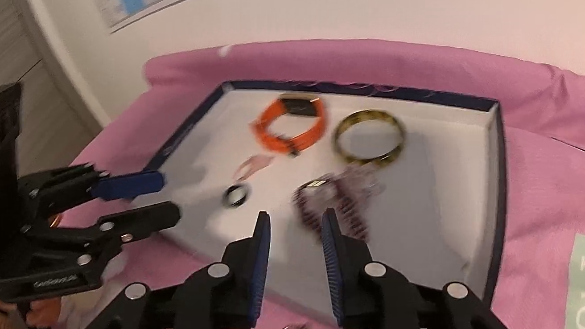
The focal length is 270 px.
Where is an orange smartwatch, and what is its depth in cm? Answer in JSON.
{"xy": [289, 104], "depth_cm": 26.6}
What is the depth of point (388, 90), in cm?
22.3
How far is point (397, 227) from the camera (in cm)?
16.8
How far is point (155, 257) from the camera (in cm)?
20.5
